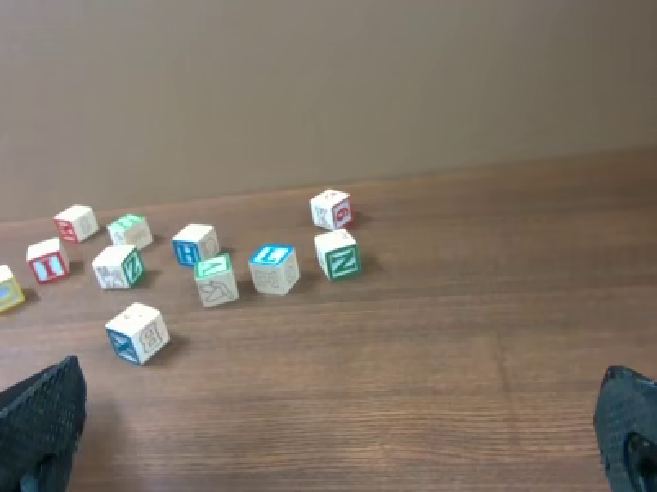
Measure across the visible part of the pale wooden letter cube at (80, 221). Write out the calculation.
Physical size ≈ 4.2 cm
Opposite edges: (57, 230), (94, 217)
Size in pixels = √((94 - 57)² + (230 - 217)²) = 39 px
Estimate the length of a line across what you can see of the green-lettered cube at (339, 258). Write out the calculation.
Physical size ≈ 3.9 cm
Opposite edges: (333, 233), (344, 277)
Size in pixels = √((344 - 333)² + (277 - 233)²) = 45 px
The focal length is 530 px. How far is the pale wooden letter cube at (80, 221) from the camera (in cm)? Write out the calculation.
Depth = focal length × physical size / size in pixels = 530 × 4.2 / 39 = 57.1 cm
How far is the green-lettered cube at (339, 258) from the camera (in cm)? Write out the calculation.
Depth = focal length × physical size / size in pixels = 530 × 3.9 / 45 = 45.9 cm
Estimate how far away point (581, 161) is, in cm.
59.7
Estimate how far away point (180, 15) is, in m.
0.57
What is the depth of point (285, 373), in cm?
36.2
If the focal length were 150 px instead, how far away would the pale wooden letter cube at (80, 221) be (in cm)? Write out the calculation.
Depth = focal length × physical size / size in pixels = 150 × 4.2 / 39 = 16.2 cm
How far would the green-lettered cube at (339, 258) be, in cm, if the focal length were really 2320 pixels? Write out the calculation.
Depth = focal length × physical size / size in pixels = 2320 × 3.9 / 45 = 201.1 cm
